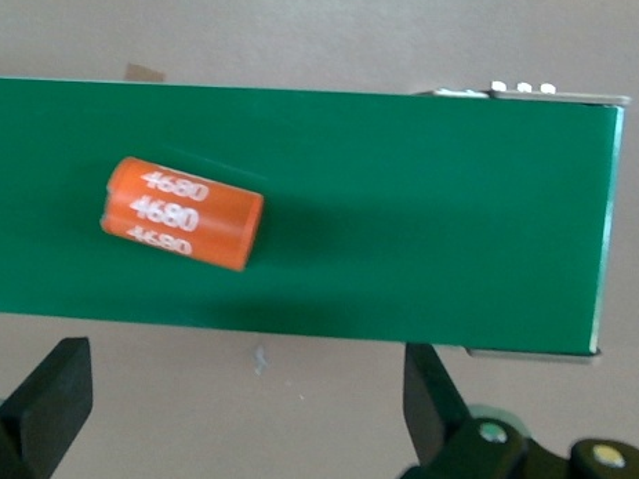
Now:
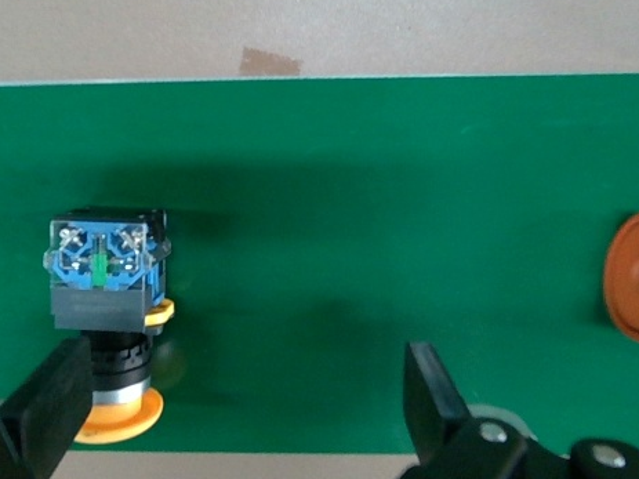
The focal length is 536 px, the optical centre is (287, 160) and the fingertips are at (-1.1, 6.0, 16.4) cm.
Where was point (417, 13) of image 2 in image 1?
[243, 46]
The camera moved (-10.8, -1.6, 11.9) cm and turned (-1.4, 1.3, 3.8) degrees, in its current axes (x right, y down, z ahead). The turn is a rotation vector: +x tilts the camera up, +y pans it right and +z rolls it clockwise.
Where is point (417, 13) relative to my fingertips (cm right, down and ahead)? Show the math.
Match in image 1: (243, 46)
Lens distortion: small
With the camera's turn undone = (243, 46) rotated by (1.4, -1.3, -3.8) degrees = (223, 36)
Disparity in x = 223 - 417 = -194 px
Pixels from centre = 223 - 287 = -64 px
Depth = (focal length * move right - pixels from centre * move ahead) / disparity = (536 * (-10.8) - (-64) * 11.9) / (-194) = (-5788.8 - (-761.6)) / (-194) = -5027.2 / (-194) = 25.9 cm
Right of the camera = (x - centre x) * depth / focal length = (417 - 287) * 25.9 / 536 = 6.3 cm
Down from the camera = (y - centre y) * depth / focal length = (13 - 160) * 25.9 / 536 = -7.1 cm
Offset = (right, down, depth) - fingertips = (6.3, -7.1, 25.9) - (-1.1, 6.0, 16.4) = (7.4, -13.1, 9.5) cm
Would closing now pinch that exact spot? no
